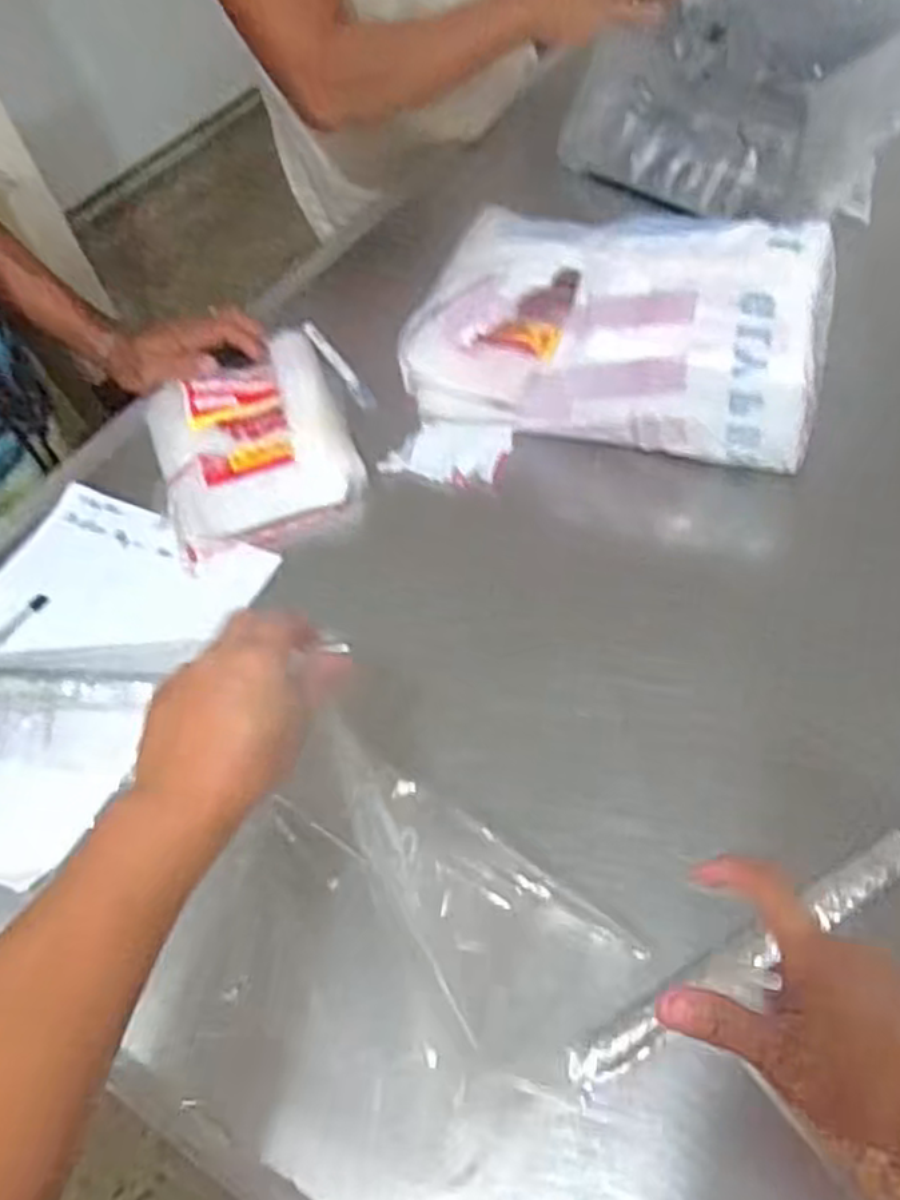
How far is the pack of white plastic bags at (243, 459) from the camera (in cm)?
79.1
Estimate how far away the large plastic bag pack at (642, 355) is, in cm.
78.9
